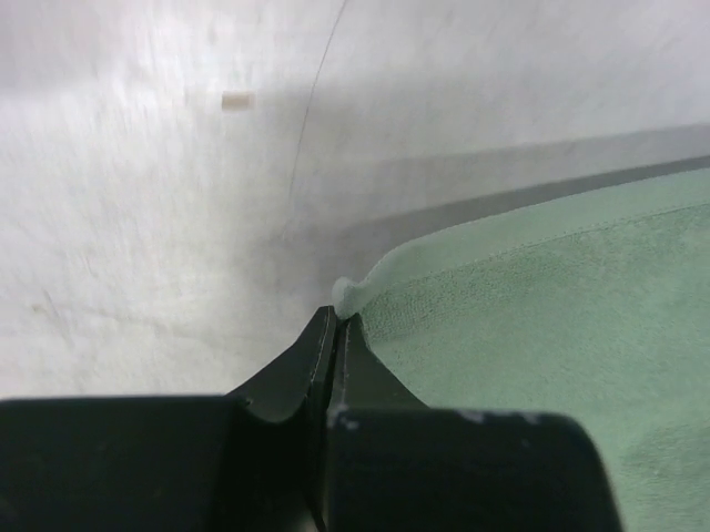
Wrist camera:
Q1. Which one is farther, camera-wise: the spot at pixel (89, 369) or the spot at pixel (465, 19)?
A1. I think the spot at pixel (89, 369).

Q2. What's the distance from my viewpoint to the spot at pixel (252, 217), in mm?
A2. Estimated at 187 mm.

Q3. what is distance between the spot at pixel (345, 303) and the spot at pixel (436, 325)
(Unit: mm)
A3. 58 mm

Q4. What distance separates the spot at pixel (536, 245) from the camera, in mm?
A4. It's roughly 185 mm from the lens.

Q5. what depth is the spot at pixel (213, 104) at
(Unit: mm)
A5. It's roughly 171 mm from the lens.

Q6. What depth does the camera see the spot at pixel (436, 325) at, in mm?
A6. About 183 mm.

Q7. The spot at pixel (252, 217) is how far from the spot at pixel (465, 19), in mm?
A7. Just about 118 mm.

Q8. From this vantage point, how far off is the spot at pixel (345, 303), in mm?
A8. 141 mm from the camera.

